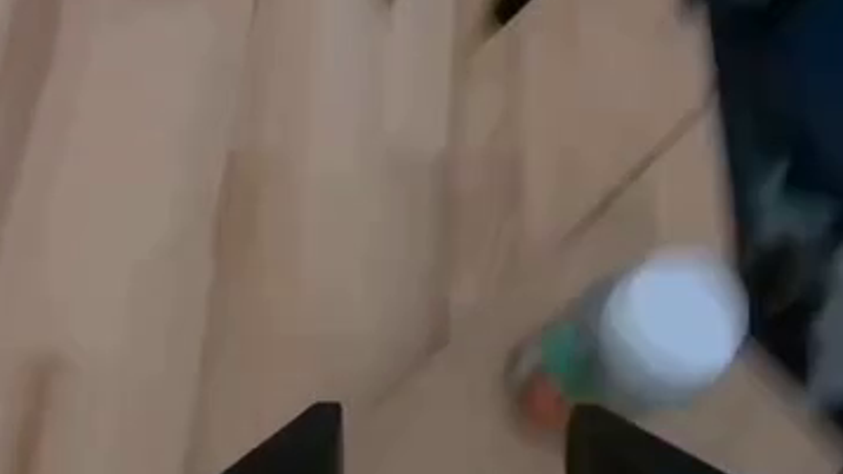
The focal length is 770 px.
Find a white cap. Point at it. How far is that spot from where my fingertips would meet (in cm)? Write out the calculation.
Where the fingertips would meet: at (466, 446), depth: about 11.0 cm
White cap: at (669, 331), depth: about 28.8 cm
Forward = object depth - fingertip depth = 28.8 - 11.0 = 17.8 cm
Right of the fingertips: about 9.3 cm
Down from the fingertips: about -1.2 cm
Distance = sqrt(forward^2 + right^2 + down^2) = sqrt(17.8^2 + 9.3^2 + (-1.2)^2) = 20.1 cm
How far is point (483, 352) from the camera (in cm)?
39.7
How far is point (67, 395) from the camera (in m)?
0.386
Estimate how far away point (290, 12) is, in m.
0.499
